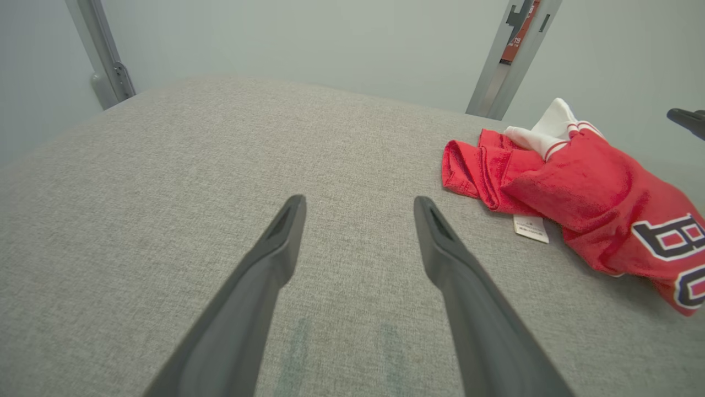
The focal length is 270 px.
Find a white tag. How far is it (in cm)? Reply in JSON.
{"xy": [530, 227], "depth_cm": 21.4}
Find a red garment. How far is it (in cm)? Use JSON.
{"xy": [630, 219], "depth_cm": 16.7}
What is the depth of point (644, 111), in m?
0.62
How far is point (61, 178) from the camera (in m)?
0.21
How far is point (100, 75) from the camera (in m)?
0.63
